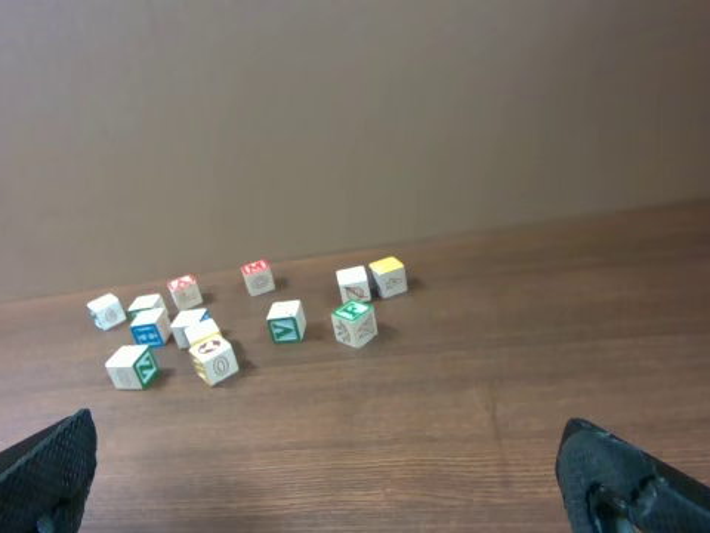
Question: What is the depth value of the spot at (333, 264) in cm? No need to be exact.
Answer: 61 centimeters.

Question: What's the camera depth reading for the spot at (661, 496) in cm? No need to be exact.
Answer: 7 centimeters.

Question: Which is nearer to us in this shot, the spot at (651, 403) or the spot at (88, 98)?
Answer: The spot at (651, 403).

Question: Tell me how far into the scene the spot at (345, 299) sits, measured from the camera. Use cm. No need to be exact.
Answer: 51 centimeters.

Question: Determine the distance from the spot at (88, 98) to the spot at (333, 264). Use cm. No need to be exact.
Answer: 36 centimeters.

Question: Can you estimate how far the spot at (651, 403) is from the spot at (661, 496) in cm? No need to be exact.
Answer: 30 centimeters.

